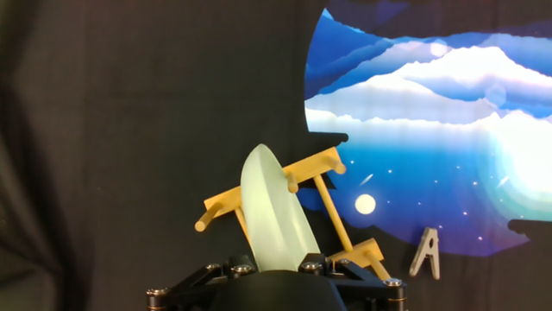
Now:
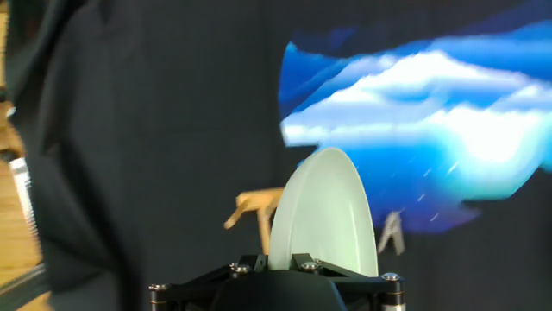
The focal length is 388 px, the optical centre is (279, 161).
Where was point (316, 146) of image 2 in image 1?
[347, 135]
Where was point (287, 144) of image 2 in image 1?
[309, 129]
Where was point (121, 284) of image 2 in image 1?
[60, 292]
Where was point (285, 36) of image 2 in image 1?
[323, 2]
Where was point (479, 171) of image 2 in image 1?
[530, 189]
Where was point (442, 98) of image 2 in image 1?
[498, 100]
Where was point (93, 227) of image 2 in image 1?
[35, 209]
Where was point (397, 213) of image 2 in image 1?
[434, 230]
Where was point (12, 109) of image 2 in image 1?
out of view
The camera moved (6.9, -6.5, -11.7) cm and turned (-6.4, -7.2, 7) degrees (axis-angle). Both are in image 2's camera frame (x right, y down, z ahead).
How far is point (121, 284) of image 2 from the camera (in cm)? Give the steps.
In image 1: (60, 292)
Lens distortion: small
Without the rotation = (60, 292) rotated by (6.4, 7.2, -7) degrees = (139, 260)
Shift in y = 260 - 284 = -24 px
Pixels from centre = 260 - 161 = 99 px
Depth = (focal length × move down - pixels from centre × move ahead) / shift = (388 × (-6.5) - 99 × (-11.7)) / (-24) = (-2522 - (-1158.3)) / (-24) = -1363.7 / (-24) = 56.8 cm
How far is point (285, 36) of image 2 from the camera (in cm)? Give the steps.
In image 1: (323, 2)
Lens distortion: small
Without the rotation = (323, 2) rotated by (6.4, 7.2, -7) degrees = (353, -63)
Shift in y = -63 - 36 = -99 px
Pixels from centre = -63 - 161 = -224 px
Depth = (focal length × move down - pixels from centre × move ahead) / shift = (388 × (-6.5) - (-224) × (-11.7)) / (-99) = (-2522 - 2620.8) / (-99) = -5142.8 / (-99) = 51.9 cm
